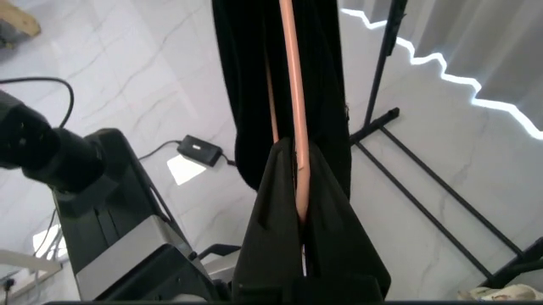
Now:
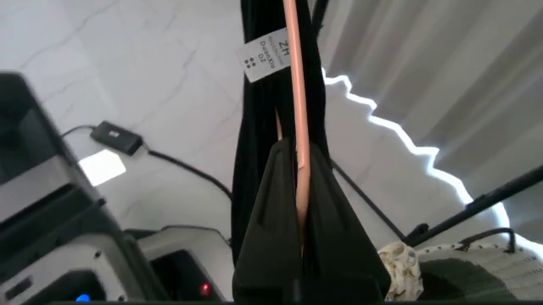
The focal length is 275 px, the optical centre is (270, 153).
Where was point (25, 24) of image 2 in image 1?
[120, 52]
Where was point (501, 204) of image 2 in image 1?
out of view
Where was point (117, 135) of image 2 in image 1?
[199, 148]
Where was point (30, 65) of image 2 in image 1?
[125, 91]
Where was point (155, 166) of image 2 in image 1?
[235, 175]
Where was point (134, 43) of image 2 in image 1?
[207, 54]
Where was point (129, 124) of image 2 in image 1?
[209, 136]
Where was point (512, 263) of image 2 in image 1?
out of view
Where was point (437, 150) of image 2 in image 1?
out of view
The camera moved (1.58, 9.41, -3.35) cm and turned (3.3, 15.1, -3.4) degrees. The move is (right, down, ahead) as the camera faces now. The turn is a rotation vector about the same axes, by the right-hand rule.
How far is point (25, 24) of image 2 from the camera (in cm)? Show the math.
Same point in image 1: (120, 52)
Lens distortion: too large to triangulate
Depth: about 155.3 cm
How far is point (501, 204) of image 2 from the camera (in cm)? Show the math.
Same point in image 1: out of view, so can't triangulate
Depth: about 119.1 cm
